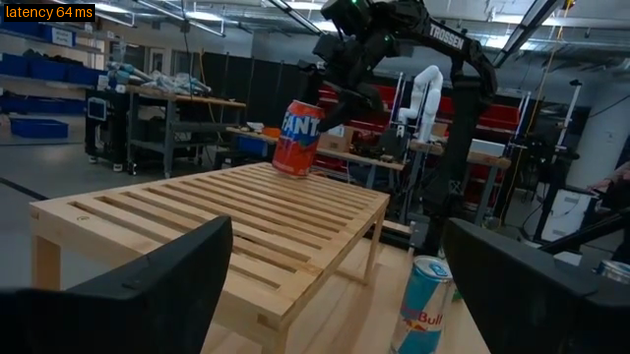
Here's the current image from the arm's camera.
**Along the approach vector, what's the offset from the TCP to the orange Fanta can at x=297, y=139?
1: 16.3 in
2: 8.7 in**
1

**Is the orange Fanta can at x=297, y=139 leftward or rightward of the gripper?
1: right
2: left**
2

